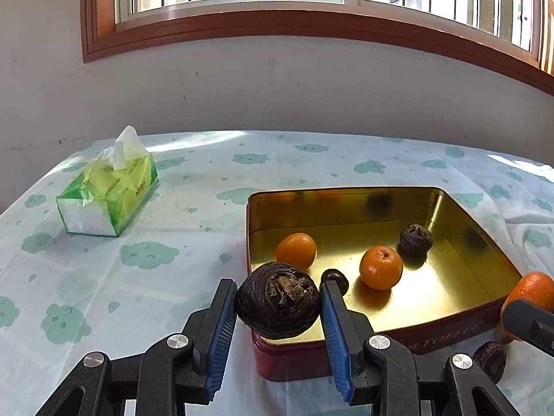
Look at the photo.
To keep a tool well away from the dark wrinkled fruit at (277, 299), on which side of the green tissue pack should it wait, right or left in the image?
a: left
b: right
a
Quick one: tapping the green tissue pack to move it nearer the dark wrinkled fruit at (277, 299). left or right side, as seen in the image?
a: right
b: left
b
Which of the green tissue pack or the dark wrinkled fruit at (277, 299) would throw a shadow covering less area if both stood equally far from a single light?
a: the green tissue pack
b: the dark wrinkled fruit
b
With a single light equally far from each, which of the dark wrinkled fruit at (277, 299) or the green tissue pack would shade a tinier patch of the surface behind it?
a: the green tissue pack
b: the dark wrinkled fruit
b
A robot reported the dark wrinkled fruit at (277, 299) as the more distant object compared with the green tissue pack. Was that report accurate?
a: no
b: yes
a
Starting at the camera, which would the arm touch after the shorter straight move, the green tissue pack or the dark wrinkled fruit at (277, 299)?
a: the green tissue pack
b: the dark wrinkled fruit
b
